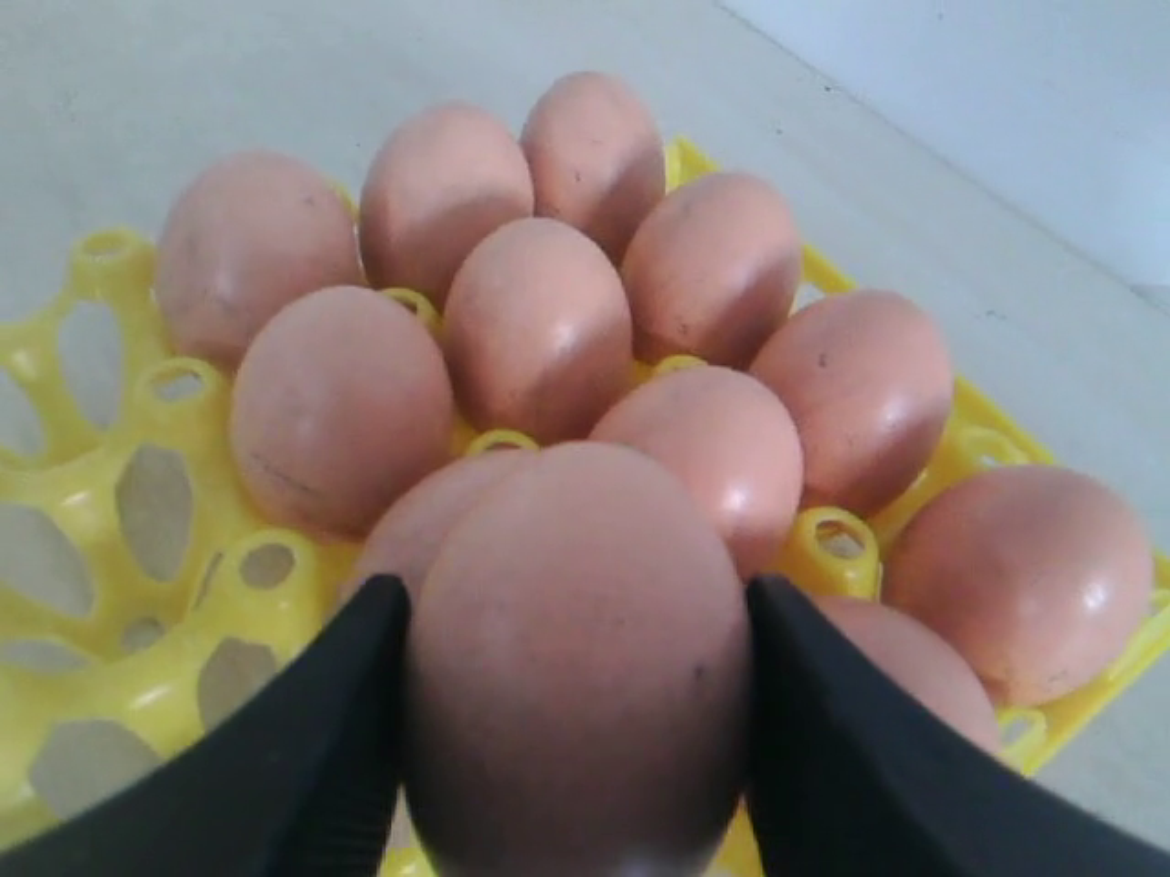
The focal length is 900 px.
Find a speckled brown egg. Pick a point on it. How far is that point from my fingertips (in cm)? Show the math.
Where the fingertips would meet: at (578, 639), depth ≈ 12.0 cm
Speckled brown egg: at (860, 364), depth ≈ 18.2 cm
Ahead = object depth - fingertip depth = 18.2 - 12.0 = 6.2 cm
Right of the fingertips ≈ 5.7 cm
Down from the fingertips ≈ -3.9 cm
Straight-line distance = √(ahead² + right² + down²) = √(6.2² + 5.7² + (-3.9)²) = 9.3 cm
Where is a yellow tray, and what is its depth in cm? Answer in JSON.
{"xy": [238, 594], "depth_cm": 15.6}
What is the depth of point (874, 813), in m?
0.075
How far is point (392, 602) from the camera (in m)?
0.109
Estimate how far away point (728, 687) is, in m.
0.097
